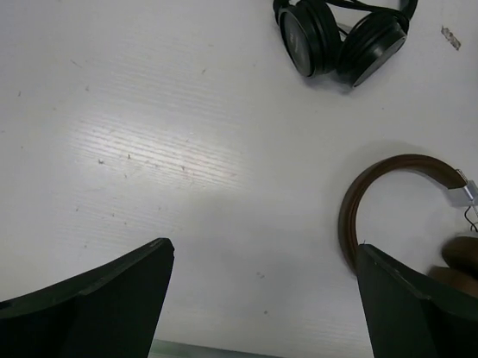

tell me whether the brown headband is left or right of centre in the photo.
Right.
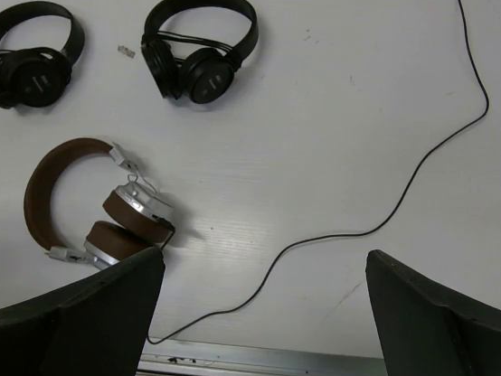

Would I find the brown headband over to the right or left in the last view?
Left.
